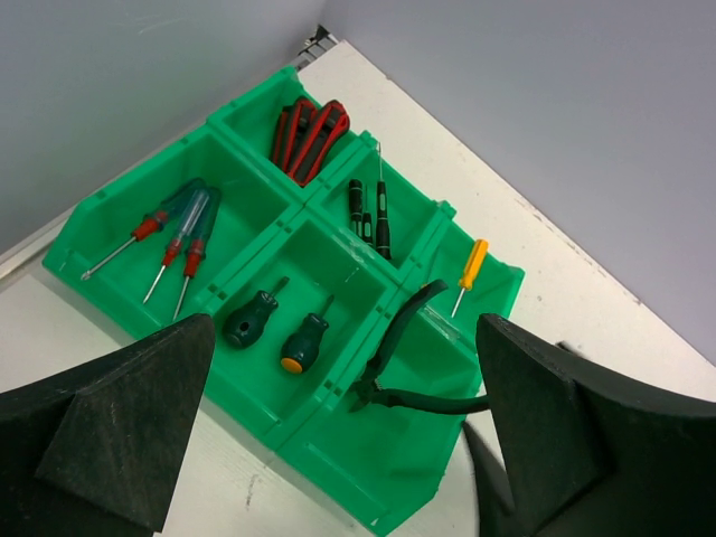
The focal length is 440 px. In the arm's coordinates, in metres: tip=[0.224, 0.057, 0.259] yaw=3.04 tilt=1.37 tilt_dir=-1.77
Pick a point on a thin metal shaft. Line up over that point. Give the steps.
Thin metal shaft: at (87, 274)
Where the gripper would land: (219, 423)
Gap right in the image ≈ -0.119 m
Gap up in the image ≈ 0.094 m
Image right, in the arm's axes = (cos(yaw), sin(yaw)) = (cos(3.04), sin(3.04)) = (-0.995, 0.101)
Image up, in the arm's axes = (-sin(yaw), cos(yaw)) = (-0.101, -0.995)
Move = gap right · image right + gap up · image up = -0.119 · (-0.995, 0.101) + 0.094 · (-0.101, -0.995) = (0.109, -0.106) m
New position = tip + move = (0.224, 0.057) + (0.109, -0.106) = (0.333, -0.049) m
Length of the move = √(0.109² + (-0.106)²) = 0.152 m
Lined up already (within 0.02 m)? 0.152 ≥ 0.02, so no
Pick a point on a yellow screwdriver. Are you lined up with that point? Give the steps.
Yellow screwdriver: at (478, 252)
Where the gripper would land: (219, 423)
Gap right in the image ≈ 0.268 m
Gap up in the image ≈ 0.205 m
Image right, in the arm's axes = (cos(yaw), sin(yaw)) = (cos(3.04), sin(3.04)) = (-0.995, 0.101)
Image up, in the arm's axes = (-sin(yaw), cos(yaw)) = (-0.101, -0.995)
Move = gap right · image right + gap up · image up = 0.268 · (-0.995, 0.101) + 0.205 · (-0.101, -0.995) = (-0.287, -0.177) m
New position = tip + move = (0.224, 0.057) + (-0.287, -0.177) = (-0.063, -0.120) m
Length of the move = √((-0.287)² + (-0.177)²) = 0.337 m
Lined up (within 0.02 m)? 0.337 ≥ 0.02, so no
